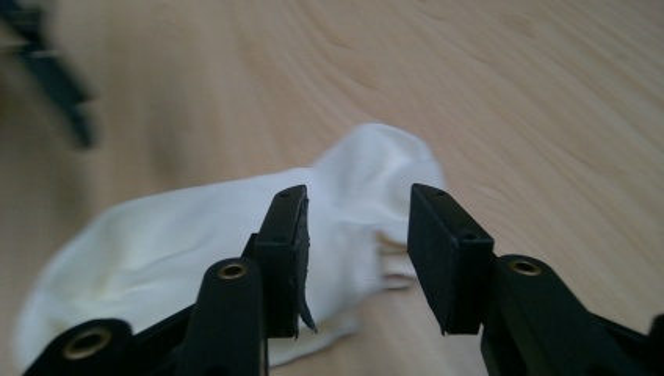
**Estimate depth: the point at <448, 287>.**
0.07 m

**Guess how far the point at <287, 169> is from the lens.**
0.19 m

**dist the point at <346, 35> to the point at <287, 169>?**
0.14 m

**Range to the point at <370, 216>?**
0.18 m

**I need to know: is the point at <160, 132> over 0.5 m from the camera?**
no

